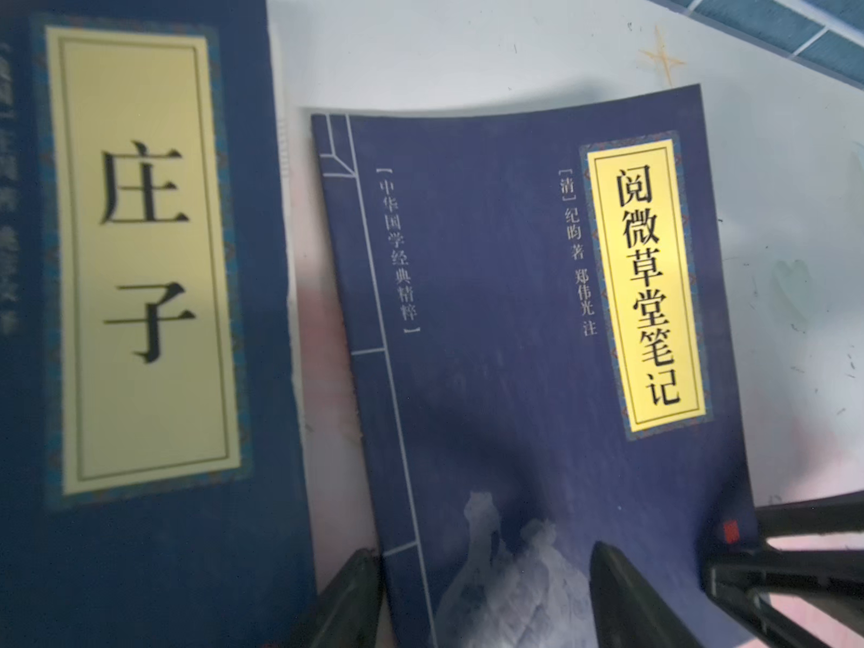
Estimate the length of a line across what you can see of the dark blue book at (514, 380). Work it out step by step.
Actual span: about 12.5 cm
Edge pixels: (358, 401), (732, 353)
Span in the image = sqrt((732 - 358)^2 + (401 - 353)^2) = 377 px
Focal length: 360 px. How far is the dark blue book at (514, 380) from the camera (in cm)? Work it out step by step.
Distance from the camera = focal length * actual span / span in the image = 360 * 12.5 / 377 = 11.9 cm
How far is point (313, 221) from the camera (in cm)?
10.6
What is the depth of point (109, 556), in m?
0.07
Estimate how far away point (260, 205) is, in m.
0.09
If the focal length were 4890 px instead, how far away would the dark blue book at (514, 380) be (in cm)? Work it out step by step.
Distance from the camera = focal length * actual span / span in the image = 4890 * 12.5 / 377 = 162.1 cm
